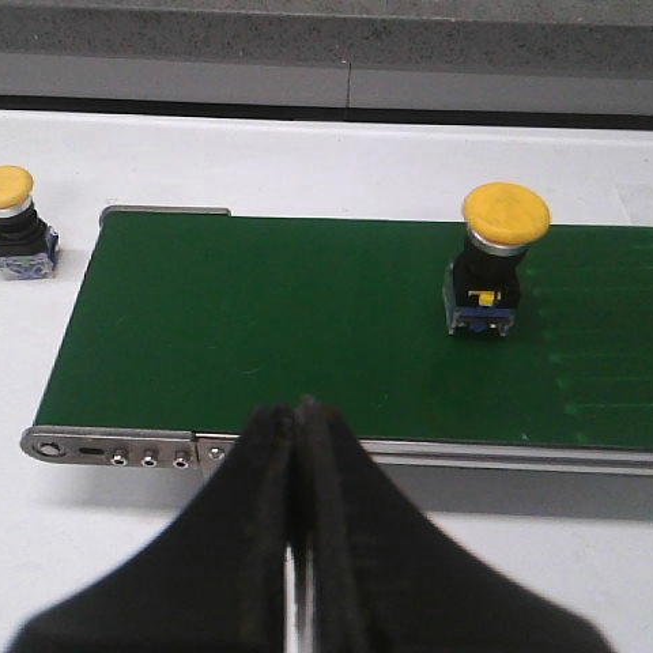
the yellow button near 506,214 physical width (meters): 0.038
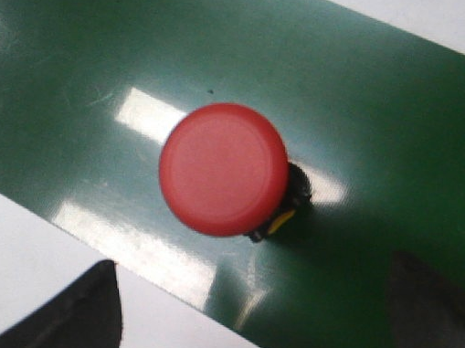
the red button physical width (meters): 0.033
